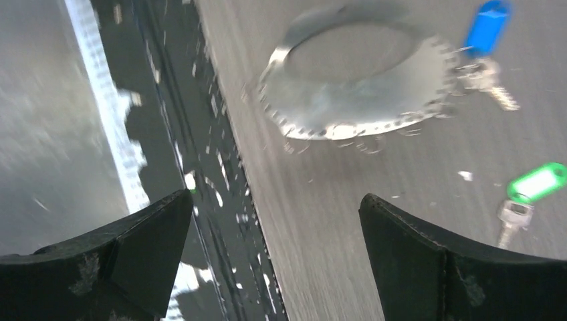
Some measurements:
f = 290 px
Does hugging the right side of the frame give less or more clearance from the green-tagged key at (544, 180) than hugging the left side?
less

If the gripper pulled the green-tagged key at (544, 180) sideways toward itself, which way would the green-tagged key at (544, 180) slide, right or left, from the camera's view?
left

If we cropped this photo down to only its right half, would the blue-tagged key at (493, 15) still be in it?
yes

